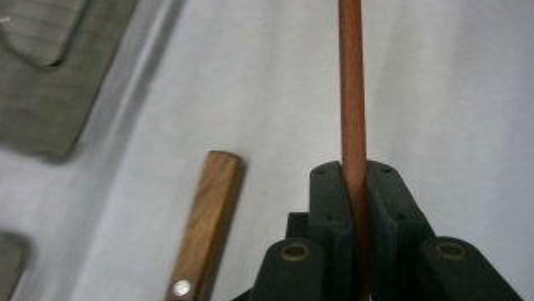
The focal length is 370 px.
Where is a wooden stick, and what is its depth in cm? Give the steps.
Location: (214, 199)
Opposite edges: (187, 223), (225, 234)
Size in the image = √((225 − 187)² + (234 − 223)²) = 40 px
True size ≈ 1.7 cm
Distance from the camera = focal length × true size / size in the image = 370 × 1.7 / 40 = 15.7 cm
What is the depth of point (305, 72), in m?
0.189
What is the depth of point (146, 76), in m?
0.190
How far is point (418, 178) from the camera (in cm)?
17.4
